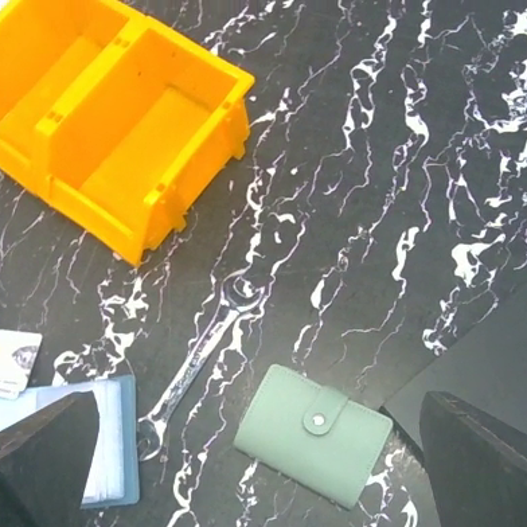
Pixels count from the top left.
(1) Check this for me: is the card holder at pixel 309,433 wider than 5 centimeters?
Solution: Yes.
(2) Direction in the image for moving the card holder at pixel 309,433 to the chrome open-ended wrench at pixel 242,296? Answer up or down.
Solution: Up.
